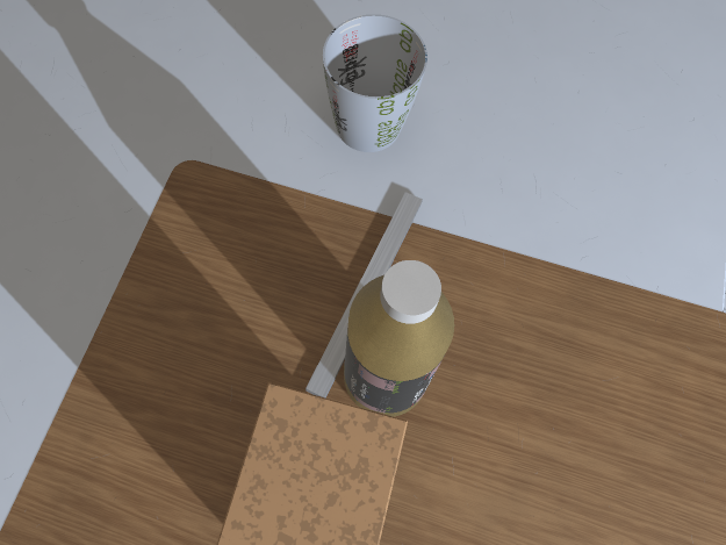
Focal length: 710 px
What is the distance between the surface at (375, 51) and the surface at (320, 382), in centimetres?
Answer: 27
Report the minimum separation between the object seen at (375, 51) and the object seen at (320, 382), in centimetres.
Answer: 5
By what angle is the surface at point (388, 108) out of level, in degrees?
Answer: 85
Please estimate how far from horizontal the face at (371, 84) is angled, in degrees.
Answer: 81
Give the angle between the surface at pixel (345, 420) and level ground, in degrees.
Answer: 0
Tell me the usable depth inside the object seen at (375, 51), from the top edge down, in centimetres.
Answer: 8
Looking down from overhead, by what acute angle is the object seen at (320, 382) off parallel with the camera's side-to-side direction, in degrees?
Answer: 65
